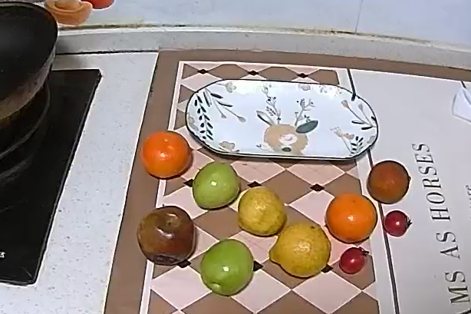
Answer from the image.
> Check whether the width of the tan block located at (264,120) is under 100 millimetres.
I can't answer that: there isn't a tan block in the photo.
